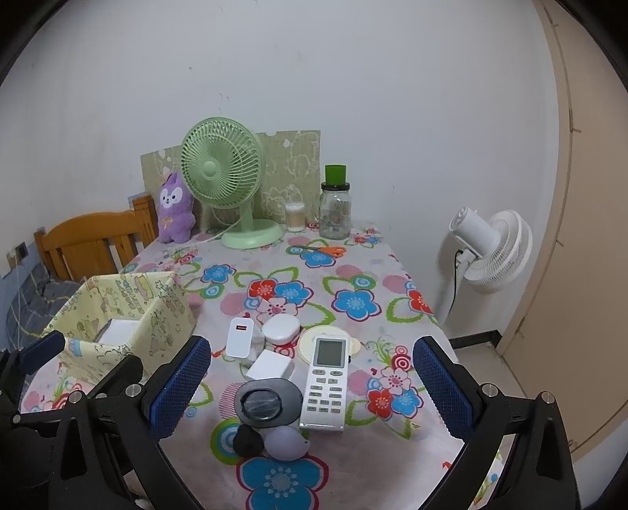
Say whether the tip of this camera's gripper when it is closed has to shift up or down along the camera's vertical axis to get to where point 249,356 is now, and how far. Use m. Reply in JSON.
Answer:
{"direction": "down", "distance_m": 0.059}

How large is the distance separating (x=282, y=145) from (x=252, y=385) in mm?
623

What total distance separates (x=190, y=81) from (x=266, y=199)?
1.550 ft

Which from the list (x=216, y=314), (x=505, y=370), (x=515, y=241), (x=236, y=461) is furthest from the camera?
(x=505, y=370)

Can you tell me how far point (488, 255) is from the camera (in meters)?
0.589

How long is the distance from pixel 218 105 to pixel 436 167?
0.699 meters

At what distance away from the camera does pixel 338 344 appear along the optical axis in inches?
10.97

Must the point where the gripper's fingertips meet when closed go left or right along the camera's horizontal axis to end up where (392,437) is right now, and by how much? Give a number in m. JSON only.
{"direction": "right", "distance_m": 0.081}

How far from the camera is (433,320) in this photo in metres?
0.347

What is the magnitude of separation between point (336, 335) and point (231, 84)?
2.318 ft

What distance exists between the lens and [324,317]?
36.6 centimetres

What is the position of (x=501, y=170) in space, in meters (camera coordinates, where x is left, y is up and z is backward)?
(-0.709, 0.368, -0.641)

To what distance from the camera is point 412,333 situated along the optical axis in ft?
1.067

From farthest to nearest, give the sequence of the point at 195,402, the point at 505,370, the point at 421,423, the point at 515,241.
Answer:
the point at 505,370
the point at 515,241
the point at 195,402
the point at 421,423

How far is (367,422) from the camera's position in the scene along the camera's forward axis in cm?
21.3

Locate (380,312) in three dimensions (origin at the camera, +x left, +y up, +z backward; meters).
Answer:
(-0.109, -0.069, -0.370)

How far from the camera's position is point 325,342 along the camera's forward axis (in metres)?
0.281

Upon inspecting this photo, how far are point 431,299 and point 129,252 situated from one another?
1.222 m

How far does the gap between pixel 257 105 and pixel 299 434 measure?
0.739 metres

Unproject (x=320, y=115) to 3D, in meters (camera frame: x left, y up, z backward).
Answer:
(-0.022, 0.435, -0.585)

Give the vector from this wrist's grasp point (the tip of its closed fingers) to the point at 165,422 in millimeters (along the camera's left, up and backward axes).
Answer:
(51, -16, 70)

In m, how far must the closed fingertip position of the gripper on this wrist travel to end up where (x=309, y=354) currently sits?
0.178

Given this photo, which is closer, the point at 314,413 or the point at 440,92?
the point at 314,413

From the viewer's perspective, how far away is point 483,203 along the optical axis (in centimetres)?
71.0

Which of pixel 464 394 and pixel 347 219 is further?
pixel 347 219

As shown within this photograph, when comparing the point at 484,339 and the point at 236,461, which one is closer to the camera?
the point at 236,461

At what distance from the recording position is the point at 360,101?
0.562m
